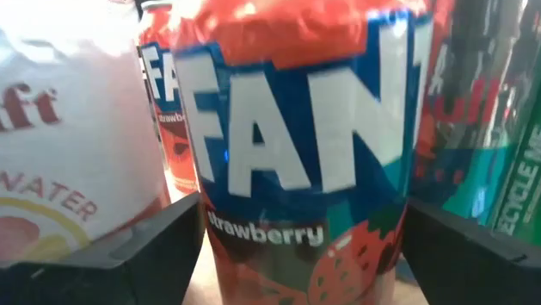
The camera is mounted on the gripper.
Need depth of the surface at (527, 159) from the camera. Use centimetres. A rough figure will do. 10 cm
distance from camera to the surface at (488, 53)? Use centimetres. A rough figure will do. 8 cm
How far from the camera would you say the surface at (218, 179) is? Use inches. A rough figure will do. 3 in
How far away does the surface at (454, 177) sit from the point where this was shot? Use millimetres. 102 mm
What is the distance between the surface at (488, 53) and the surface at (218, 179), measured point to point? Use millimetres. 88 mm
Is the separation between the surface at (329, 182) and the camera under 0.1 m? yes
